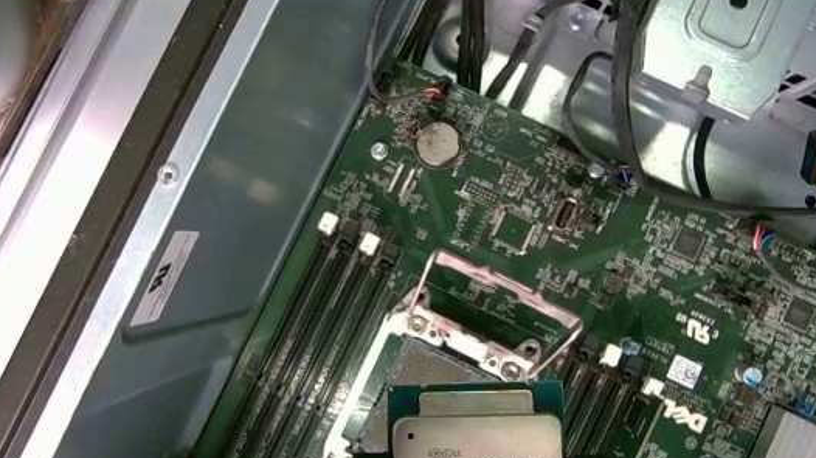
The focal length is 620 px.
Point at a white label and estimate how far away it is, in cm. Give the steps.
Position in the image: (169, 269)
Opposite edges: (143, 324), (186, 232)
Span in the image = √((186 − 143)² + (324 − 232)²) = 102 px
Real span ≈ 3.0 cm
Depth = focal length × real span / span in the image = 620 × 3.0 / 102 = 18.2 cm
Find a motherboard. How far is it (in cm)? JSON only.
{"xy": [748, 401], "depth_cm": 27.2}
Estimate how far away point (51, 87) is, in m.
0.320
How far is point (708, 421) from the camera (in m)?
0.274
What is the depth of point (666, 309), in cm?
27.8
